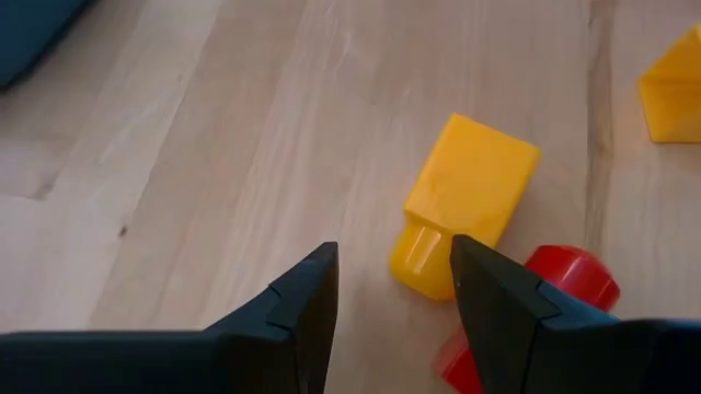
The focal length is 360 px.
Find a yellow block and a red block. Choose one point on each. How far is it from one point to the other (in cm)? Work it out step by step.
Yellow block: pixel (467, 197), depth ≈ 11.5 cm
Red block: pixel (574, 269), depth ≈ 10.2 cm
Difference in the image plane ≈ 3.4 cm
Depth difference = 11.5 − 10.2 = 1.3 cm
Distance = √(difference in the image plane² + depth difference²) = √(3.4² + 1.3²) = 3.6 cm
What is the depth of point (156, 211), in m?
0.16
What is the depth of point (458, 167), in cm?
11.8
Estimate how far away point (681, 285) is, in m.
0.12
